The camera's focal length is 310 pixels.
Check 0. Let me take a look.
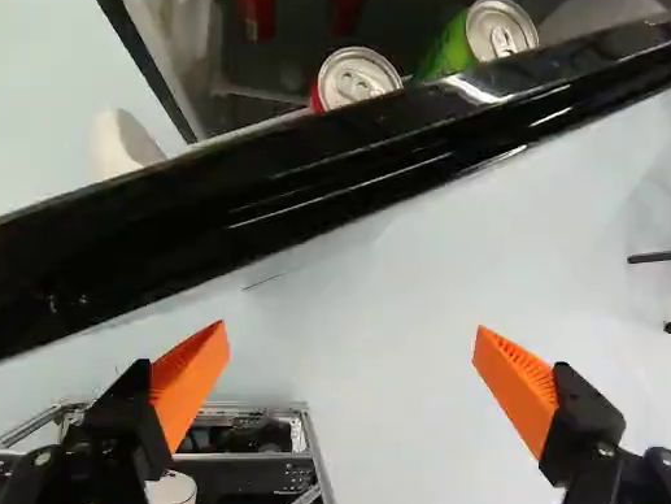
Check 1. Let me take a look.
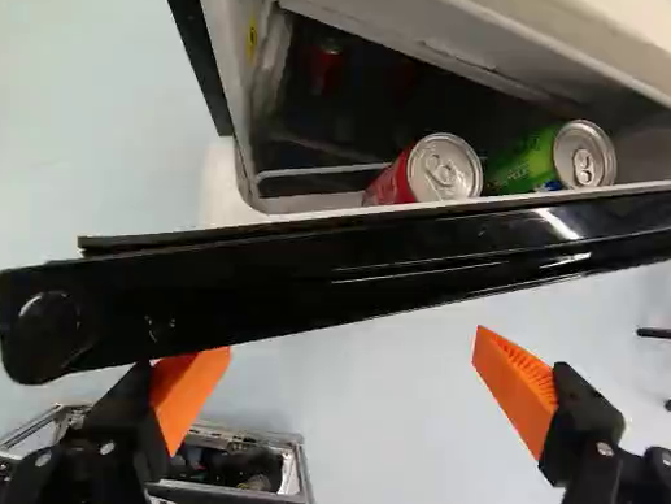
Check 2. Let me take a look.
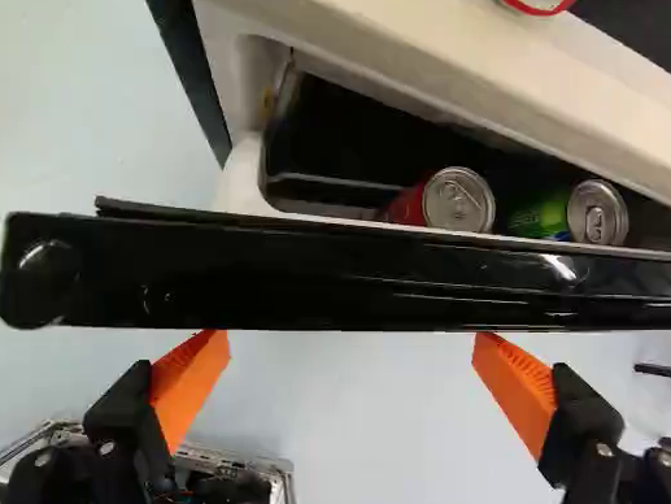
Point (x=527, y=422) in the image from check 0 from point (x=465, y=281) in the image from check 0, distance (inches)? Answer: approx. 37.2 inches
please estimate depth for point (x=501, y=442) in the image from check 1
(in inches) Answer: approx. 38.0 inches
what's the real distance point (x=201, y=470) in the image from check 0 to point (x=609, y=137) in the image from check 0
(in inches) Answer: approx. 66.6 inches
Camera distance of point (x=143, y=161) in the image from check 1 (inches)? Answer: approx. 33.8 inches
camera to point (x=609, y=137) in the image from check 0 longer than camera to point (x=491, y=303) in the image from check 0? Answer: yes
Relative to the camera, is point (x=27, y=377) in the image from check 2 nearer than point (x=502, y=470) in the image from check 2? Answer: yes
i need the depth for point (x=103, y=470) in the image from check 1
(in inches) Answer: approx. 3.8 inches
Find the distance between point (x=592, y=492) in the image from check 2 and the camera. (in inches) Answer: approx. 3.2 inches
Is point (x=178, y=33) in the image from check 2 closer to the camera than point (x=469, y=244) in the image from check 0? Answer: yes
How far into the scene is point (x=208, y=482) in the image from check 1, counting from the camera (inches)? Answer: approx. 26.4 inches
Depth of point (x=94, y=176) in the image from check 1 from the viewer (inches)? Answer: approx. 32.8 inches
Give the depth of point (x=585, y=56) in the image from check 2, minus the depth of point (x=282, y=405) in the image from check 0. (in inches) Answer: -25.9 inches
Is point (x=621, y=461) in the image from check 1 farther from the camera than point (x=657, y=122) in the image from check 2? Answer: no
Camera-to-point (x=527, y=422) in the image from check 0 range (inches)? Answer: approx. 4.7 inches
